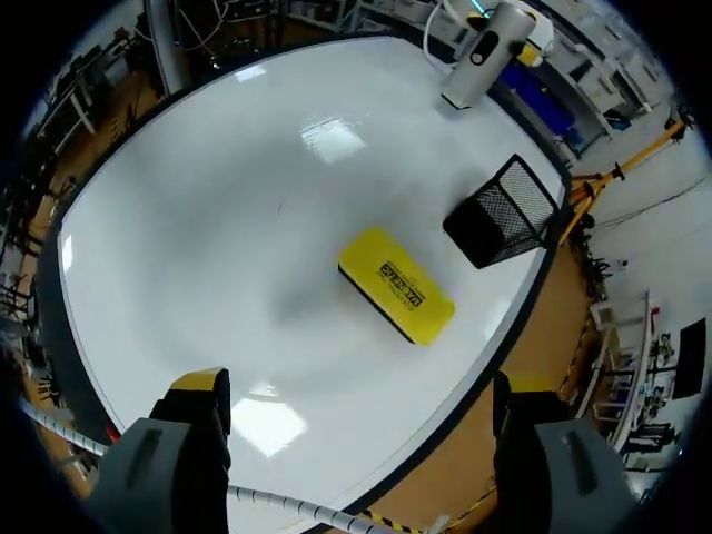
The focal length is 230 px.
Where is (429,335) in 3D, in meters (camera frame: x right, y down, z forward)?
(0.058, 0.054, 0.189)

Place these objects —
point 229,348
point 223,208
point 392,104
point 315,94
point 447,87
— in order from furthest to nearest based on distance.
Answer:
1. point 392,104
2. point 315,94
3. point 447,87
4. point 223,208
5. point 229,348

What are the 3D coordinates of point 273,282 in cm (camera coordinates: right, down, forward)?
(-7.9, 0.9, 19.8)

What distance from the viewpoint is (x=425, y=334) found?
189 millimetres

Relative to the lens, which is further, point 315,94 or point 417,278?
point 315,94

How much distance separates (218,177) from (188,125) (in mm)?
136

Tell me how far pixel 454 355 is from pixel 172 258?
0.999 feet

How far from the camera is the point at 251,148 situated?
22.4 cm

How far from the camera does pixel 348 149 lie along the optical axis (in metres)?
0.25

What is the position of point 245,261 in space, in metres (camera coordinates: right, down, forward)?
(-0.107, -0.009, 0.197)

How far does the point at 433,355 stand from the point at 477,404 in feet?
0.40

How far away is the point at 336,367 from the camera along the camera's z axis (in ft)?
0.63

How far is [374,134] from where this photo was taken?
26.2 cm

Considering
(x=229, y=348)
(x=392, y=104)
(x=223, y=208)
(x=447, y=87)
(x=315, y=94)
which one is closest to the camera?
(x=229, y=348)

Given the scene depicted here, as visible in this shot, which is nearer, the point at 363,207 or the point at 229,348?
the point at 229,348

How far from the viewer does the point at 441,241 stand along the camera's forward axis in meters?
0.24

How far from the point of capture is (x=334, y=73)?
0.28 metres

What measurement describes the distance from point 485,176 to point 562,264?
26.9 cm

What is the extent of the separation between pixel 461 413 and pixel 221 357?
247 millimetres

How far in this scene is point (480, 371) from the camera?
22.0 centimetres

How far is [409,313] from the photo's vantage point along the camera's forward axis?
7.51 inches

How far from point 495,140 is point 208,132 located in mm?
459

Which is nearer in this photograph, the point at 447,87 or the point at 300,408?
the point at 300,408
